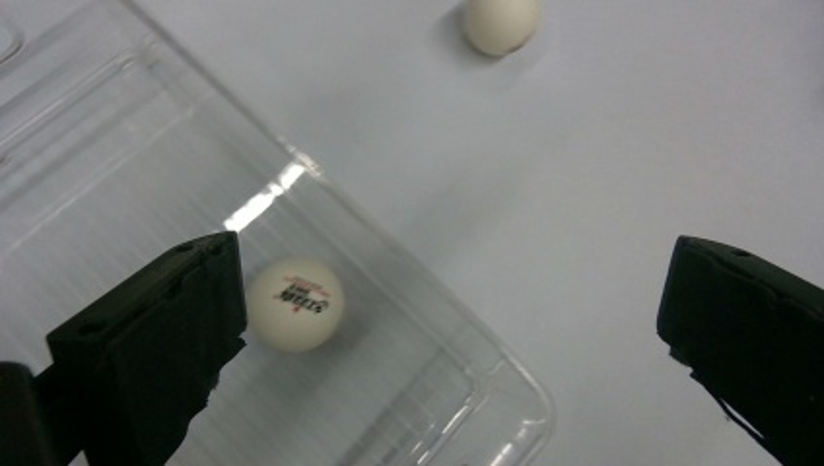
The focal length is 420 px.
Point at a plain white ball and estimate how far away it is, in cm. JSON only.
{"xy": [296, 290], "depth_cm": 16.2}
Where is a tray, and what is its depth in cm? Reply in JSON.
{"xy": [144, 166], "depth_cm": 20.9}
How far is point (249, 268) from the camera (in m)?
0.206
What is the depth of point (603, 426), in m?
0.211
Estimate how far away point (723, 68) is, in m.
0.261
